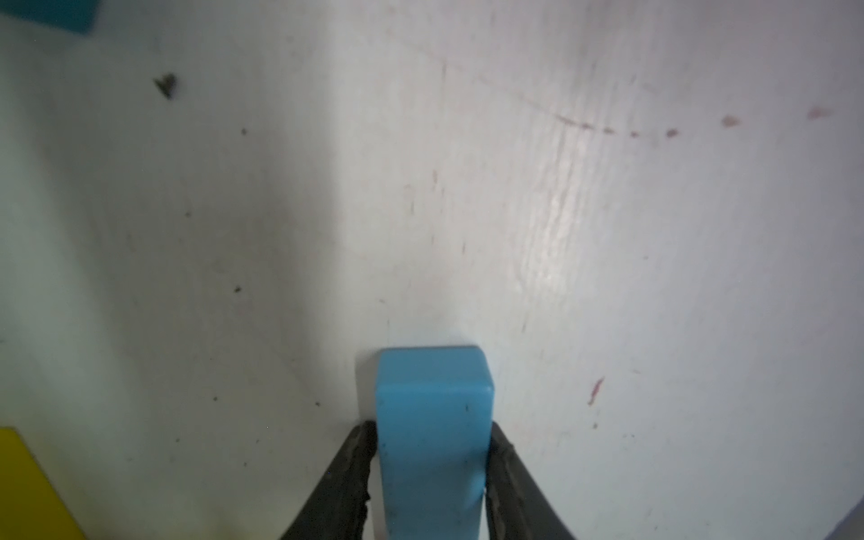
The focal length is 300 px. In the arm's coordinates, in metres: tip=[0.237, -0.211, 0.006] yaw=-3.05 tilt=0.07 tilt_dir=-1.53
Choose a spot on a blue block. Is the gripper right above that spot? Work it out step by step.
Blue block: pixel (433, 387)
Going straight down, the gripper lands at: (427, 437)
Offset right in the image ≈ 0.001 m
Offset up in the image ≈ 0.030 m
Image right, in the arm's axes = (cos(yaw), sin(yaw)) = (cos(-3.05), sin(-3.05)) = (-0.996, -0.091)
Image up, in the arm's axes = (-sin(yaw), cos(yaw)) = (0.091, -0.996)
Move = offset right * image right + offset up * image up = 0.001 * (-0.996, -0.091) + 0.030 * (0.091, -0.996) = (0.002, -0.030) m
New position = tip + move = (0.237, -0.211) + (0.002, -0.030) = (0.239, -0.241) m
Length of the move = sqrt(0.002^2 + (-0.030)^2) = 0.030 m
Lined up (within 0.02 m)? 0.030 >= 0.02, so no
